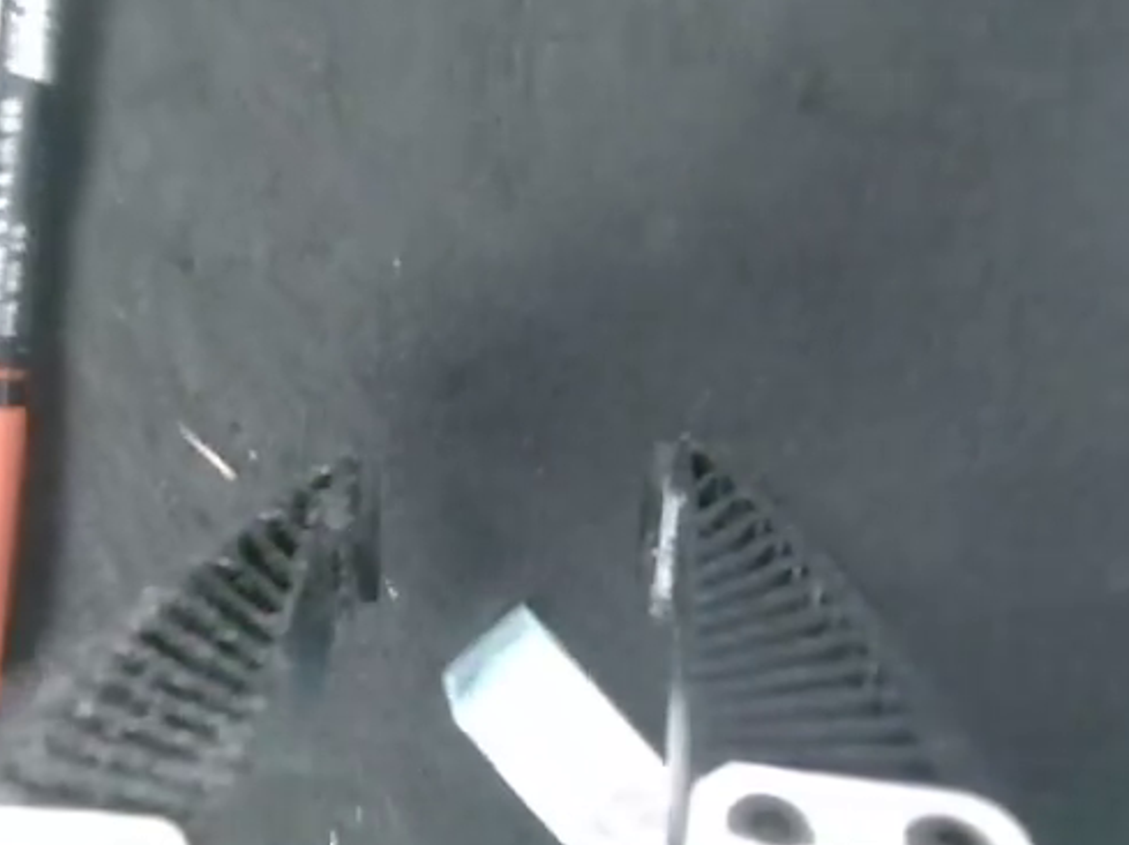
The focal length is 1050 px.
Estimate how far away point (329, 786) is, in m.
0.147
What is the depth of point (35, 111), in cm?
13.1
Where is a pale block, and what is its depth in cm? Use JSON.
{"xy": [536, 721], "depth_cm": 14.2}
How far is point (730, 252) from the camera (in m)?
0.144
